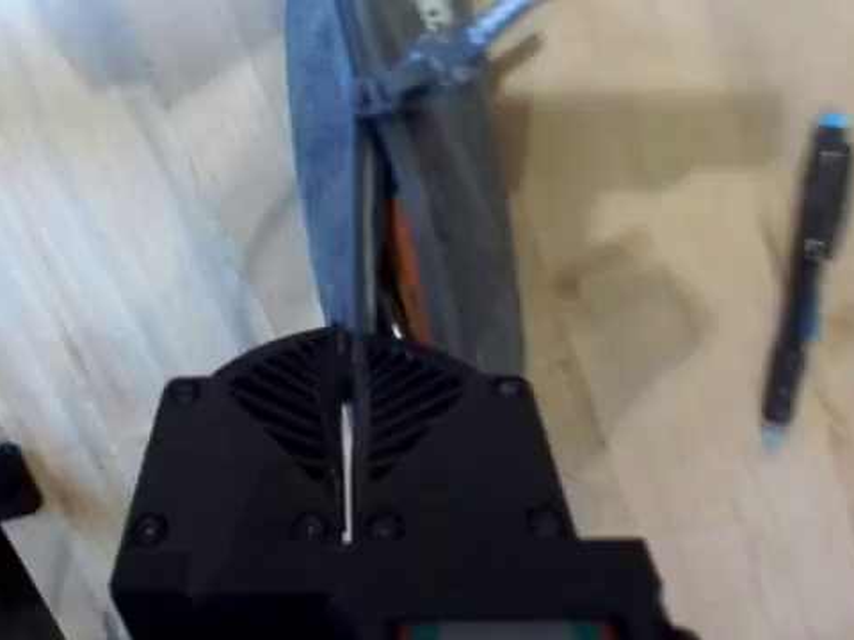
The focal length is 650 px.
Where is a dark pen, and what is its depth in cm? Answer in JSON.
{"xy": [808, 267], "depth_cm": 27.8}
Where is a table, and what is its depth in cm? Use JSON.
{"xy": [121, 267], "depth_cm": 34.0}
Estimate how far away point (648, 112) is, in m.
0.278
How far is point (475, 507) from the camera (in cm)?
11.7
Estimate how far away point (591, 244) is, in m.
0.295
